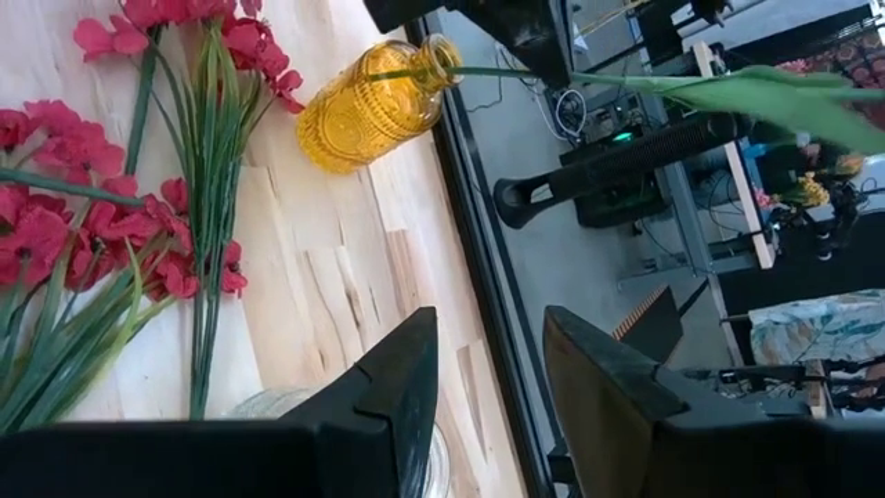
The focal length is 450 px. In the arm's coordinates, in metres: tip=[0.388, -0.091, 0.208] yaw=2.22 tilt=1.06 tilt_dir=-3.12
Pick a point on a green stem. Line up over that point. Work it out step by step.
Green stem: pixel (20, 177)
Going straight down, the gripper lands at: (184, 396)
Gap right in the image ≈ -0.095 m
Gap up in the image ≈ 0.082 m
Image right, in the arm's axes = (cos(yaw), sin(yaw)) = (cos(2.22), sin(2.22)) = (-0.605, 0.797)
Image up, in the arm's axes = (-sin(yaw), cos(yaw)) = (-0.797, -0.605)
Move = gap right * image right + gap up * image up = -0.095 * (-0.605, 0.797) + 0.082 * (-0.797, -0.605) = (-0.008, -0.125) m
Target = tip + move = (0.388, -0.091) + (-0.008, -0.125) = (0.380, -0.216) m
Length of the move = sqrt((-0.008)^2 + (-0.125)^2) = 0.125 m
Lined up already (within 0.02 m)? 0.125 >= 0.02, so no
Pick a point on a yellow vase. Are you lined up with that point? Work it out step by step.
Yellow vase: pixel (364, 115)
Going straight down, the gripper lands at: (184, 396)
Gap right in the image ≈ 0.046 m
Gap up in the image ≈ 0.178 m
Image right, in the arm's axes = (cos(yaw), sin(yaw)) = (cos(2.22), sin(2.22)) = (-0.605, 0.797)
Image up, in the arm's axes = (-sin(yaw), cos(yaw)) = (-0.797, -0.605)
Move = gap right * image right + gap up * image up = 0.046 * (-0.605, 0.797) + 0.178 * (-0.797, -0.605) = (-0.170, -0.071) m
Target = tip + move = (0.388, -0.091) + (-0.170, -0.071) = (0.218, -0.162) m
Length of the move = sqrt((-0.170)^2 + (-0.071)^2) = 0.184 m
Lined up (within 0.02 m)? 0.184 >= 0.02, so no
